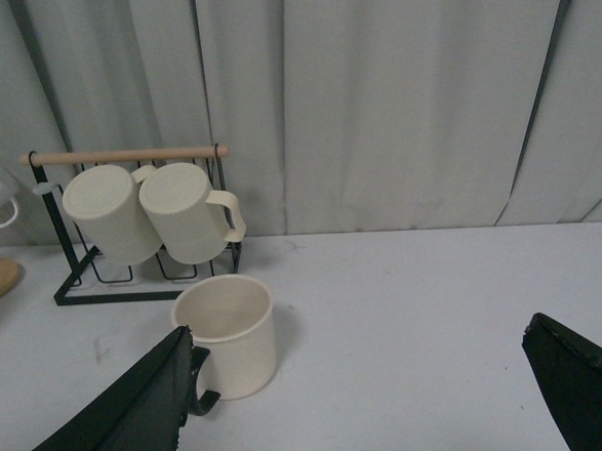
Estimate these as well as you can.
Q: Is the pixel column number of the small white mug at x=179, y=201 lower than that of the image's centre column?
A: Yes.
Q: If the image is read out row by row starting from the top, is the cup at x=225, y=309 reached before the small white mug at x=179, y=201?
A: No.
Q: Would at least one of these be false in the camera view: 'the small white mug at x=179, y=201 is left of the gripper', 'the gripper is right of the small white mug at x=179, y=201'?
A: No.
